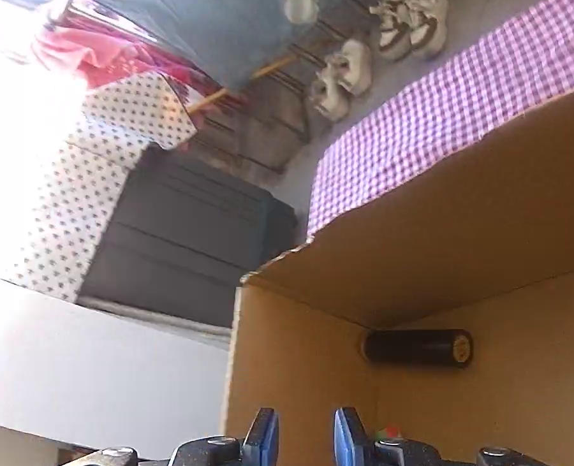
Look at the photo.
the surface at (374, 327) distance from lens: 0.315 metres
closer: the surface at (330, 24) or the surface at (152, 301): the surface at (152, 301)
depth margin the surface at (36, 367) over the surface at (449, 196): 0.611 metres
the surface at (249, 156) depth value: 1.707 metres
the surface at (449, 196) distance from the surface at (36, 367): 0.861 metres
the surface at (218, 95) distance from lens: 1.643 metres
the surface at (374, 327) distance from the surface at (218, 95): 1.472 metres
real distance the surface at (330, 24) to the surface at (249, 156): 0.552 metres
